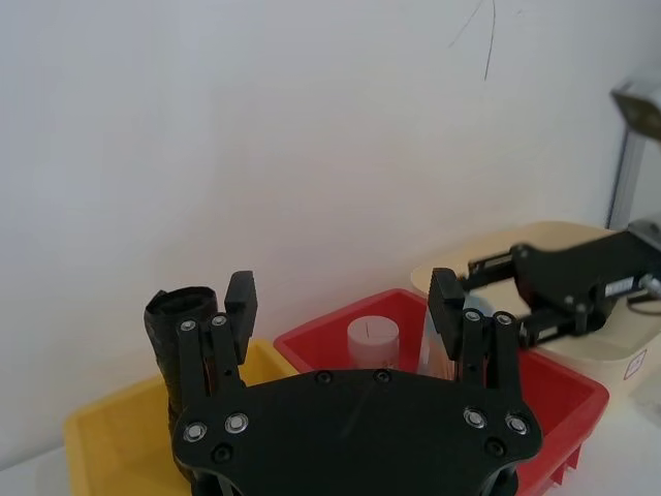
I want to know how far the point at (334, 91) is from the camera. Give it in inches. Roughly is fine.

17 inches

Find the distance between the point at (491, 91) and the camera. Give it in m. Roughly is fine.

0.54 metres

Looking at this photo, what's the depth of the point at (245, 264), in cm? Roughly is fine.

43 centimetres

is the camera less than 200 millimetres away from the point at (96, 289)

No

